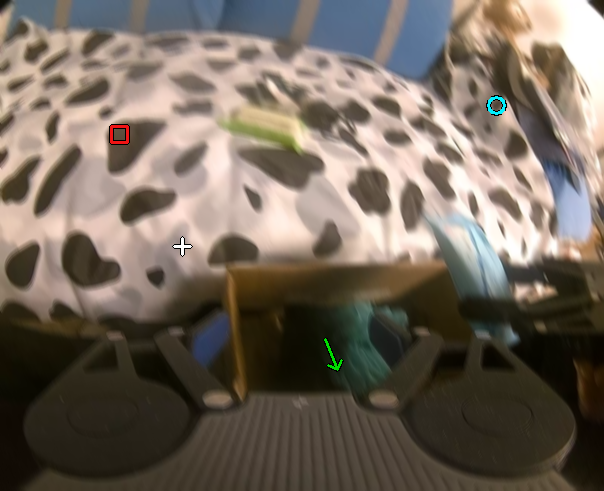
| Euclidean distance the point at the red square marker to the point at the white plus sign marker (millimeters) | 170 |
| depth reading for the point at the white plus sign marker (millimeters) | 254 |
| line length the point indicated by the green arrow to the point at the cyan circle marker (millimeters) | 719 |
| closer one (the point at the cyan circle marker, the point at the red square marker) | point at the red square marker |
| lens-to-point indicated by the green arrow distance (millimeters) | 286 |
